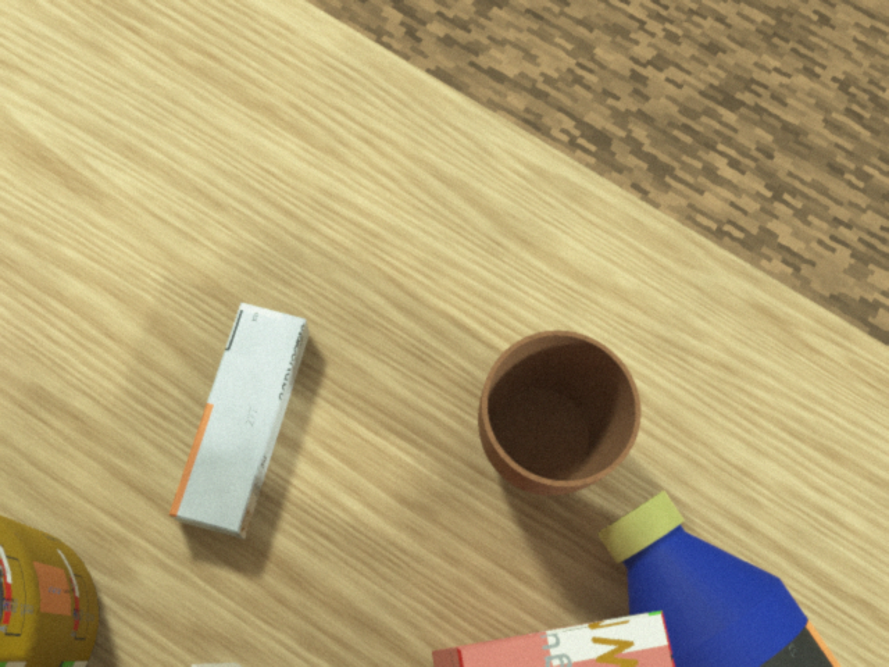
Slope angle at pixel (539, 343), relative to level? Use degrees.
88

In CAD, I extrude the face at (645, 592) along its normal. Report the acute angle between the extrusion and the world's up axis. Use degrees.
61

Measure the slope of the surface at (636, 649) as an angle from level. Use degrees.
0

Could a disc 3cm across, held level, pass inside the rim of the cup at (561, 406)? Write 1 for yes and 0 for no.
1

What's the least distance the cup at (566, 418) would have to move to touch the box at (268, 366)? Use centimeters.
8

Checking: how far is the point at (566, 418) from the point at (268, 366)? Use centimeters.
12

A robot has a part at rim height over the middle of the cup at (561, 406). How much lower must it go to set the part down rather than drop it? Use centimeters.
5

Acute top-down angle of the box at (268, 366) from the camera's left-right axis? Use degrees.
76

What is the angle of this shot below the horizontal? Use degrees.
72

